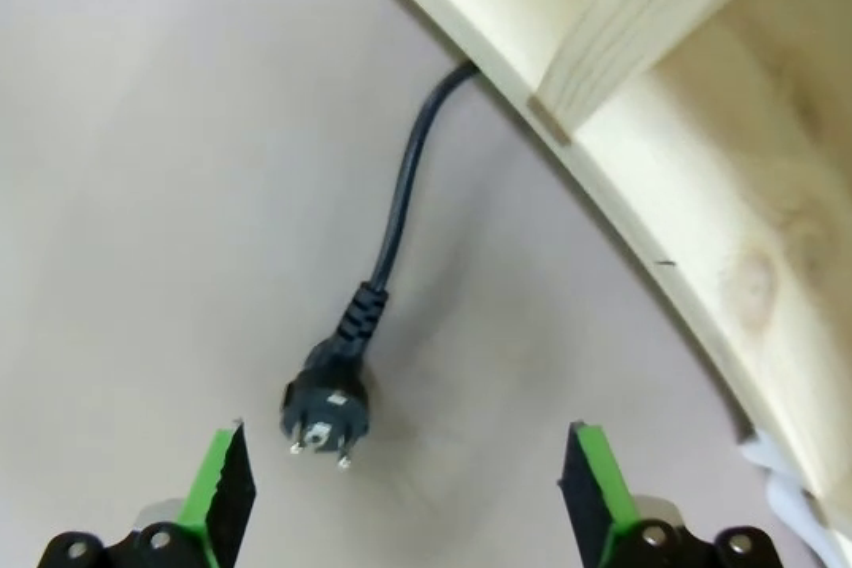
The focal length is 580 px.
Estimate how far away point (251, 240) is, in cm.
25.0
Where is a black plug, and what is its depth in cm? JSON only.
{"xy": [324, 408], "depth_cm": 21.5}
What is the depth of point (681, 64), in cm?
16.7
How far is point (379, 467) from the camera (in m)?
0.247
